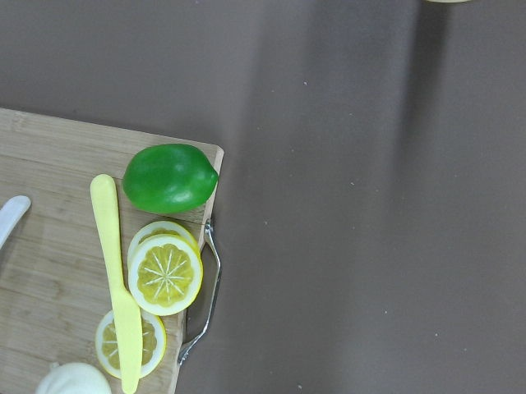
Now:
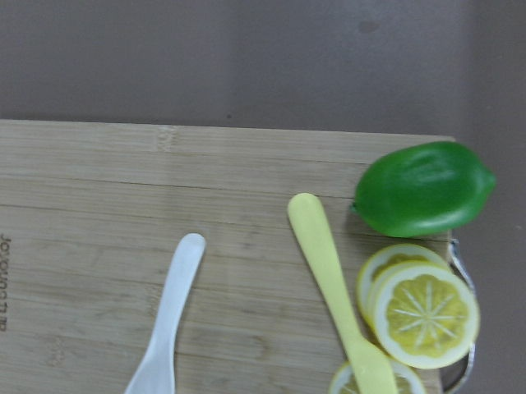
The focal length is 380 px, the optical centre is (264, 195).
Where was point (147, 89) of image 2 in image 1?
[17, 81]
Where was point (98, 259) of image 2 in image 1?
out of view
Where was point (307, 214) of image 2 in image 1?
[101, 190]
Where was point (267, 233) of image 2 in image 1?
[77, 202]
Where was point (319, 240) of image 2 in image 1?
[106, 211]
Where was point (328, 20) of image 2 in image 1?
[153, 47]
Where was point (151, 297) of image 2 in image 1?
out of view
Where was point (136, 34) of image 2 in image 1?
[16, 38]
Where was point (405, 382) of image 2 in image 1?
[152, 327]
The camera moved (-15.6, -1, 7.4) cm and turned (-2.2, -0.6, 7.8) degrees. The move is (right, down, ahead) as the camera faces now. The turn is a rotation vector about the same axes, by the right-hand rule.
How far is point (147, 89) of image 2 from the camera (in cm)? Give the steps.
Match in image 1: (17, 81)
Lens distortion: small
Corrected for the turn = (17, 81) rotated by (2.2, 0.6, -7.8) degrees = (6, 100)
Shift in x = 6 - 147 = -141 px
Pixels from centre = 6 - 264 = -258 px
Depth = (focal length * move right - pixels from centre * move ahead) / shift = (380 * (-15.6) - (-258) * 7.4) / (-141) = (-5928 - (-1909.2)) / (-141) = -4018.8 / (-141) = 28.5 cm
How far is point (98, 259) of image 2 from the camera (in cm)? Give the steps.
Match in image 1: out of view, so can't triangulate
Depth ≈ 27.0 cm
